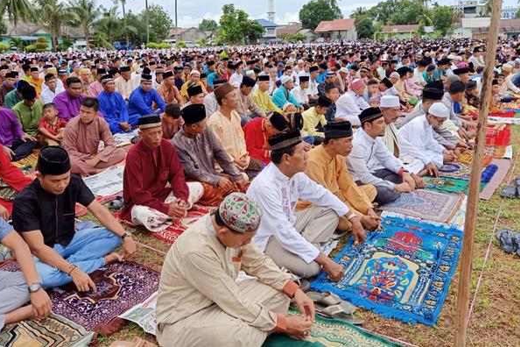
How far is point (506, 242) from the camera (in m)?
3.653
